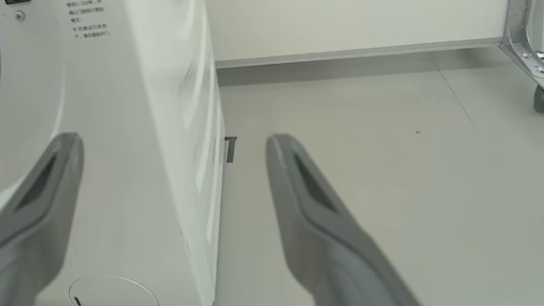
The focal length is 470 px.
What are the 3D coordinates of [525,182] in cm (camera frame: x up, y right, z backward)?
(-3.8, 32.9, -71.8)

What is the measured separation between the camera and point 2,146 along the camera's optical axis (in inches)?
14.81

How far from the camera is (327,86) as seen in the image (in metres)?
1.050

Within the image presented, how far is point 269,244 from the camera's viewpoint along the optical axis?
684 mm

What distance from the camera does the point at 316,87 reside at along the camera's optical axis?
1057 mm

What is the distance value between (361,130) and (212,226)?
1.349ft

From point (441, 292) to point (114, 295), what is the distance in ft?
1.218

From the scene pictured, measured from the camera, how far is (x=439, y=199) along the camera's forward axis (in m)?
0.724

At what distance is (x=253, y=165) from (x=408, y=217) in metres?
0.271

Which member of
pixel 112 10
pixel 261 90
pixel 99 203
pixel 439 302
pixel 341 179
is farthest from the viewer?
pixel 261 90

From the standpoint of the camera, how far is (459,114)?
879 millimetres

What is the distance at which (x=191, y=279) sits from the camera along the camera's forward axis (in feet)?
1.566

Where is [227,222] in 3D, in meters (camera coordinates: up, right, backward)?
(-0.108, -0.069, -0.734)

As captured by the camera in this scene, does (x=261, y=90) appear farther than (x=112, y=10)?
Yes

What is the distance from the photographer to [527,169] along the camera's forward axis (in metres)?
0.736

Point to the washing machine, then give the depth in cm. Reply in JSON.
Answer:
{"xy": [137, 49], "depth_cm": 33.4}

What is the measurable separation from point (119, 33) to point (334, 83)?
771mm

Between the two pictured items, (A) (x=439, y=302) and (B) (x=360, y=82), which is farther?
(B) (x=360, y=82)
